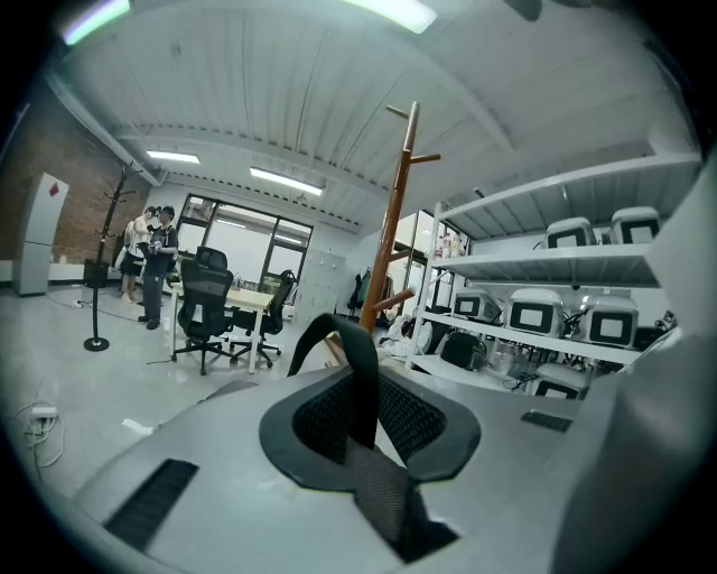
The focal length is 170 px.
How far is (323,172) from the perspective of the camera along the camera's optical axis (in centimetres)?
219.1

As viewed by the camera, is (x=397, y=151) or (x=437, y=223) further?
(x=397, y=151)

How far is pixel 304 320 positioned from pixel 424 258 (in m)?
4.16

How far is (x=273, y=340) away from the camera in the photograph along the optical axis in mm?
2445

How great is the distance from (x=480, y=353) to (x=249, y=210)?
4.96 meters

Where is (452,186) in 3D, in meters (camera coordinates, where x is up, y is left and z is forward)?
(1.425, -1.312, 2.087)

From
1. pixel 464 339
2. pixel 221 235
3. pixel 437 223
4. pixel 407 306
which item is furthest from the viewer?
pixel 407 306

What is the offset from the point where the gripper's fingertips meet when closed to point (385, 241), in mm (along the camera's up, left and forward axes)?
(142, -42, 230)

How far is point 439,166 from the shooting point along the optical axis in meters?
1.81

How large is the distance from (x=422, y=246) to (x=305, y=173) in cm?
415.7

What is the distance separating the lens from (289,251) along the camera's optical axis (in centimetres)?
405.1

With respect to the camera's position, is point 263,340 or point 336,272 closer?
point 263,340

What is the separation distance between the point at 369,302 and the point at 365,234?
4.18 metres

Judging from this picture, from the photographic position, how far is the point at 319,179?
2.68 meters

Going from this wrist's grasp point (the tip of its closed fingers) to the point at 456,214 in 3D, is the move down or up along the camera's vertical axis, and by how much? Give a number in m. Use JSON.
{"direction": "up", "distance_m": 0.597}

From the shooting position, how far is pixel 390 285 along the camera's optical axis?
4292 millimetres

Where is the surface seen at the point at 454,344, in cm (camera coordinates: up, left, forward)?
(-46.9, -71.5, 117.2)

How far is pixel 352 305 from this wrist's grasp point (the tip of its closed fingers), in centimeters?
393.1

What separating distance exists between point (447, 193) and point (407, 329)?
212.2 centimetres

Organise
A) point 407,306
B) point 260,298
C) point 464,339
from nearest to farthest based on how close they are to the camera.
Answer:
point 464,339
point 260,298
point 407,306

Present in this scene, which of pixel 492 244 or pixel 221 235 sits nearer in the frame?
pixel 492 244

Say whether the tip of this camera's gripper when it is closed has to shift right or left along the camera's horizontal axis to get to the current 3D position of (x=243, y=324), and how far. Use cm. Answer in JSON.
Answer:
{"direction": "left", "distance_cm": 129.9}

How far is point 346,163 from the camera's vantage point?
85.41 inches

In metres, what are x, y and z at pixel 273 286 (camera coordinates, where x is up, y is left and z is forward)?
(-0.053, 2.205, 3.949)

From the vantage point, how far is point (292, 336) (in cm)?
281.2

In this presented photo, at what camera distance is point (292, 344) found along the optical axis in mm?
2483

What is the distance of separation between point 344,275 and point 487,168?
136.56 inches
